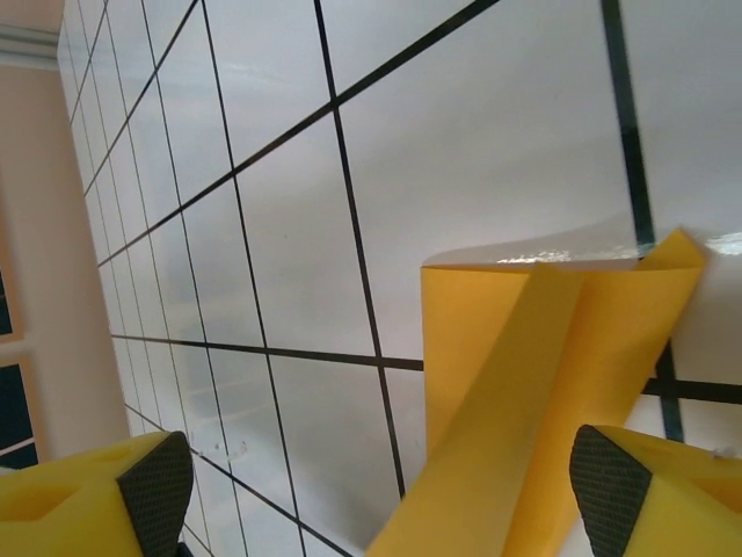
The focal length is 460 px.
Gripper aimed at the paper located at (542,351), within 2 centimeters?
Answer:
no
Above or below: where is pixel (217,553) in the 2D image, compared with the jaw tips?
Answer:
below
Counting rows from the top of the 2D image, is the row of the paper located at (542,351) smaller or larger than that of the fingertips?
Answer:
smaller
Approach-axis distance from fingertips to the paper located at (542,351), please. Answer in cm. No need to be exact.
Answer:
approx. 2 centimeters
